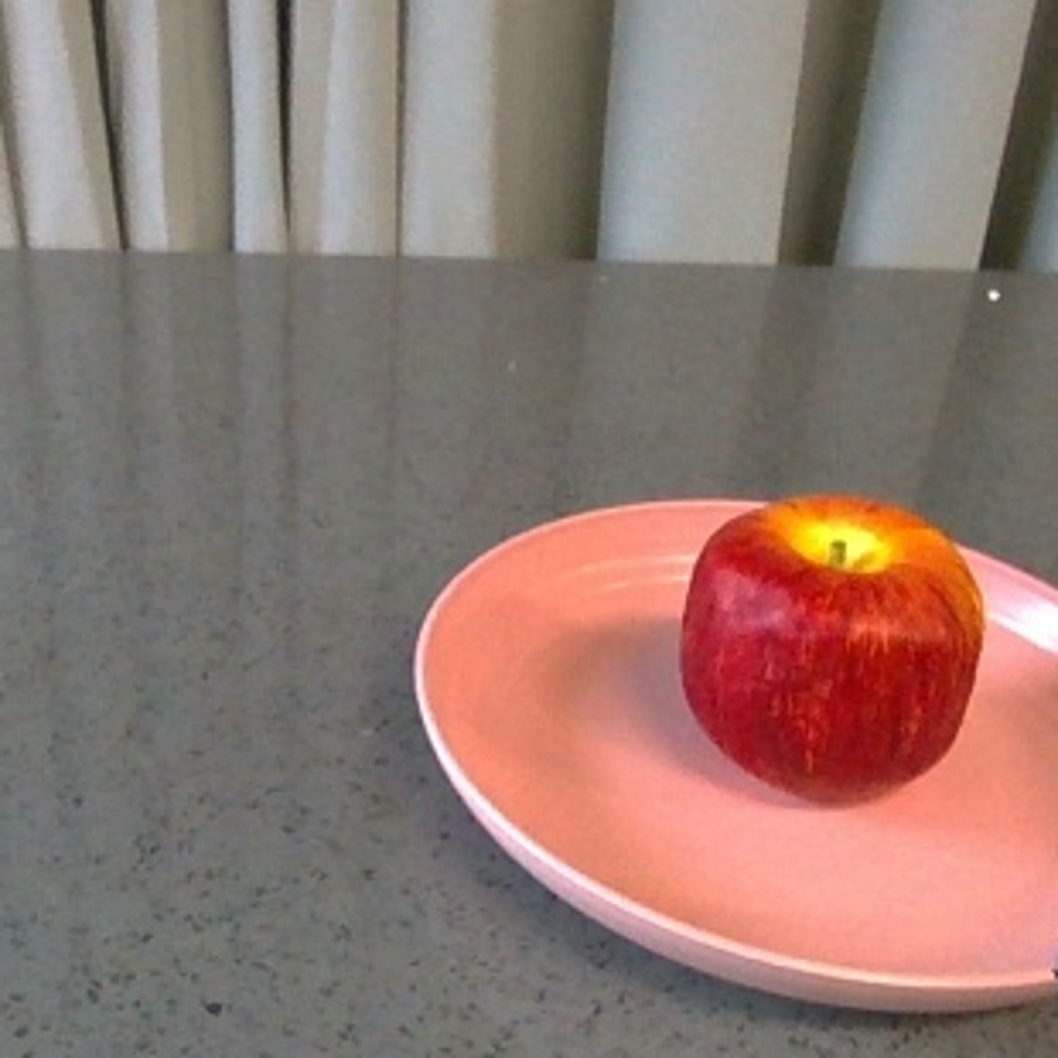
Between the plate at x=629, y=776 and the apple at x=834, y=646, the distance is 3 inches.
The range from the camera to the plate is 14 inches.
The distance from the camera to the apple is 12 inches.
